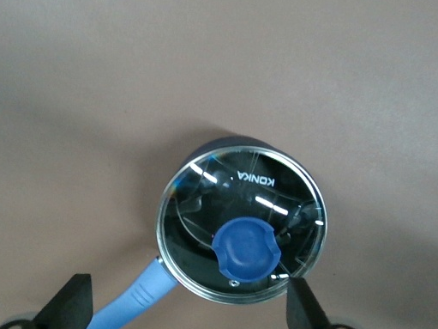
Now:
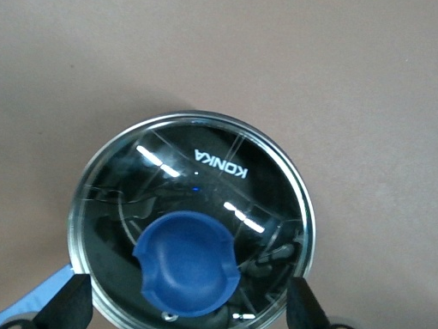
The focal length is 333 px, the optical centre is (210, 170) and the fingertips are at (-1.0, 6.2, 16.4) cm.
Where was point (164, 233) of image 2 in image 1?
[228, 232]
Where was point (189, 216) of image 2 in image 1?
[243, 220]
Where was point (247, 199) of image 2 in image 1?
[273, 192]
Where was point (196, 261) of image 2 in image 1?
[251, 247]
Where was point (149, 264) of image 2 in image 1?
[221, 253]
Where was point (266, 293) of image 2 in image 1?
[295, 257]
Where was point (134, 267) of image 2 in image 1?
[197, 255]
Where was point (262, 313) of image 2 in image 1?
[295, 272]
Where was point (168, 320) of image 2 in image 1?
[233, 286]
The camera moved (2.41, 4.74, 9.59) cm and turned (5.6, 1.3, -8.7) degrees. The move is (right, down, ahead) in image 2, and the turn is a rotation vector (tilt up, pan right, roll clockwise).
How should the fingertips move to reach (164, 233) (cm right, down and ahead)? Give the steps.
Match in image 1: (228, 232)
Lens distortion: small
Corrected for the turn = (228, 232) rotated by (-5.6, -1.3, 8.7) degrees = (208, 268)
Disparity in x = 208 − 164 = 44 px
Pixels from centre = 208 − 210 = -2 px
Depth = (focal length × move right − pixels from centre × move ahead) / disparity = (333 × 2.41 − (-2) × 9.59) / 44 = (802.53 − (-19.18)) / 44 = 821.71 / 44 = 18.7 cm
Right of the camera = (x − centre x) × depth / focal length = (164 − 210) × 18.7 / 333 = -2.6 cm
Down from the camera = (y − centre y) × depth / focal length = (233 − 170) × 18.7 / 333 = 3.5 cm
Offset = (right, down, depth) − fingertips = (-2.6, 3.5, 18.7) − (-1.0, 6.2, 16.4) = (-1.6, -2.7, 2.3) cm
If I closed now, would that point be between the fingertips? no
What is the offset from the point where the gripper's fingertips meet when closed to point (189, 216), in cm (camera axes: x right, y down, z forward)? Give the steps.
Match in image 1: (243, 220)
Lens distortion: small
Corrected for the turn = (243, 220) rotated by (-5.6, -1.3, 8.7) degrees = (225, 258)
Disparity in y = 258 − 216 = 42 px
Pixels from centre = 258 − 170 = 88 px
Depth = (focal length × move down − pixels from centre × move ahead) / disparity = (333 × 4.74 − 88 × 9.59) / 42 = (1578.42 − 843.92) / 42 = 734.5 / 42 = 17.5 cm
Right of the camera = (x − centre x) × depth / focal length = (189 − 210) × 17.5 / 333 = -1.1 cm
Down from the camera = (y − centre y) × depth / focal length = (216 − 170) × 17.5 / 333 = 2.4 cm
Offset = (right, down, depth) − fingertips = (-1.1, 2.4, 17.5) − (-1.0, 6.2, 16.4) = (-0.1, -3.8, 1.1) cm
If I closed now, would that point be between the fingertips? no
